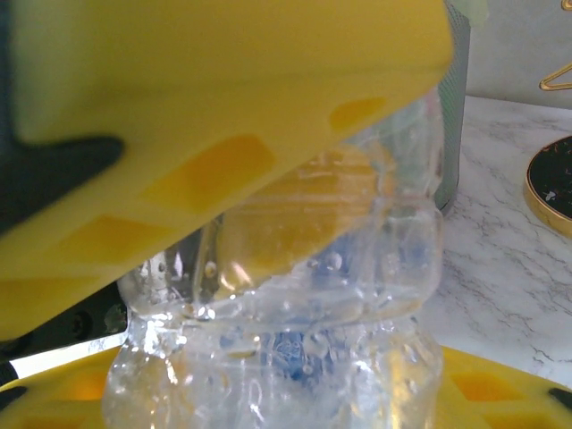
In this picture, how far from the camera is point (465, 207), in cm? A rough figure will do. about 38 cm
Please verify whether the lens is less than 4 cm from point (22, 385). no
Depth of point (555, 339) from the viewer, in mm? about 260 mm
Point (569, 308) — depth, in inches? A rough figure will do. about 11 in
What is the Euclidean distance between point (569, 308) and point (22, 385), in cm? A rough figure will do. about 34 cm
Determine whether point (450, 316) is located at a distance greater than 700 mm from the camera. no
